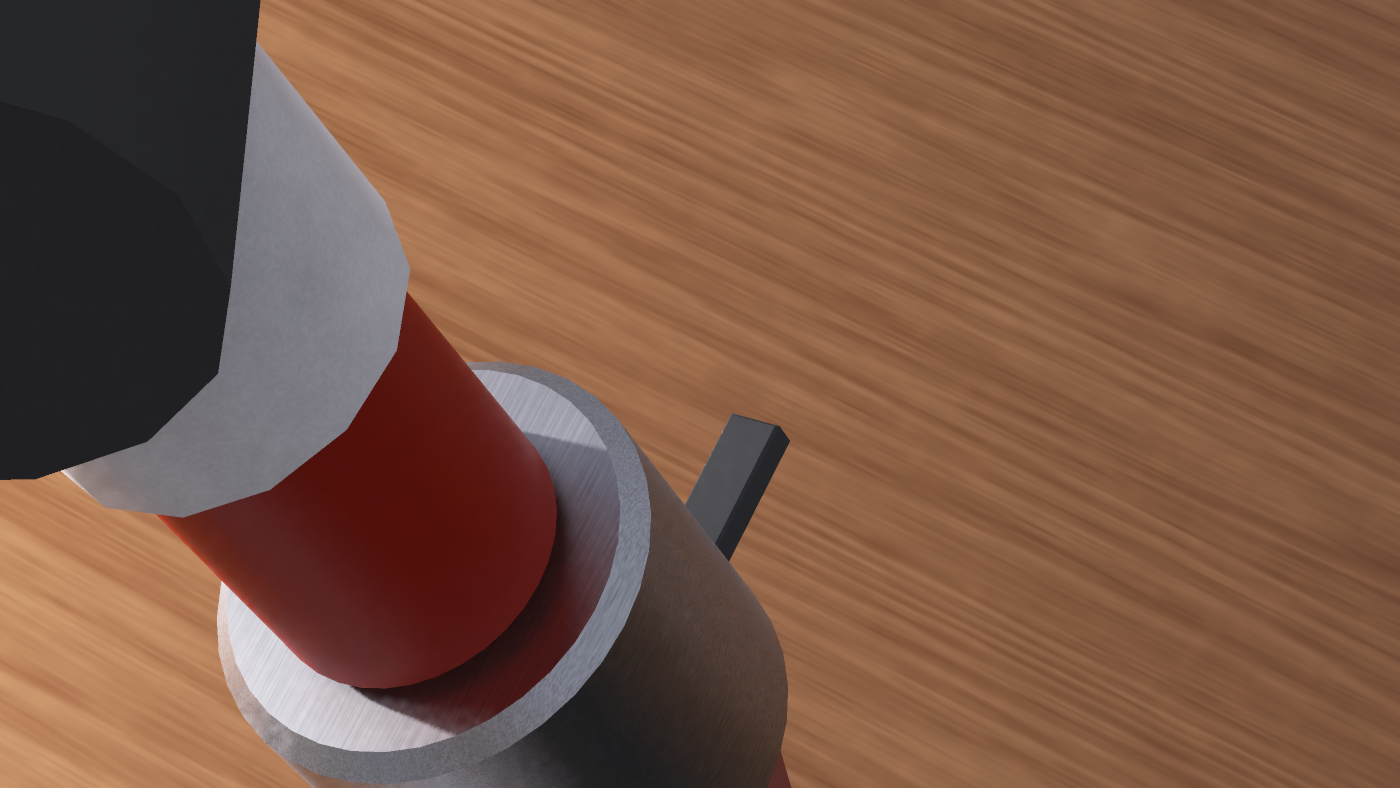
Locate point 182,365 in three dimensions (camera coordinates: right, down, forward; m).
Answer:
(-0.061, -0.003, 0.485)

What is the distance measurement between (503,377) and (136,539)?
381mm

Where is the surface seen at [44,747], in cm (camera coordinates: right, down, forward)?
(-15.1, 8.2, 94.4)

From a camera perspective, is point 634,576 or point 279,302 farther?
point 634,576

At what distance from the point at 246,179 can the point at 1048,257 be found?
53.7 centimetres

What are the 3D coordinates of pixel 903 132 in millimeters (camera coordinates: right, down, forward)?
(52, -67, 1052)

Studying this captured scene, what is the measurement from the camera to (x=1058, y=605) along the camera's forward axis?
3.148 ft

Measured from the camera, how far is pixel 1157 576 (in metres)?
0.96

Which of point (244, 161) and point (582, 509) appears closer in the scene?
point (244, 161)

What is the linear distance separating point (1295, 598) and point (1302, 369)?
0.07m

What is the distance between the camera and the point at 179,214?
1.519 ft

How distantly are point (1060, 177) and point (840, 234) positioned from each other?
0.06 metres

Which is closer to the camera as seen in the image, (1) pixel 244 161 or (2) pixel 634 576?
(1) pixel 244 161

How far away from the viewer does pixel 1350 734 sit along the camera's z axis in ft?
3.07

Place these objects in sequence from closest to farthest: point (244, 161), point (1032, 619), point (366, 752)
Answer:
point (244, 161), point (366, 752), point (1032, 619)

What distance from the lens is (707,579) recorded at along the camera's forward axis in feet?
2.02

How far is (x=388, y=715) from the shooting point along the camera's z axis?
0.59 metres

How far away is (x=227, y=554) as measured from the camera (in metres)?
0.56

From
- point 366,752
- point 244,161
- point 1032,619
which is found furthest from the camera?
point 1032,619

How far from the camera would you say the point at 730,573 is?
0.63m

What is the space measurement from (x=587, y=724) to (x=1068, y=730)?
14.25 inches

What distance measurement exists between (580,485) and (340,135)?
47.1 cm

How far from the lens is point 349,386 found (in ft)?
1.75
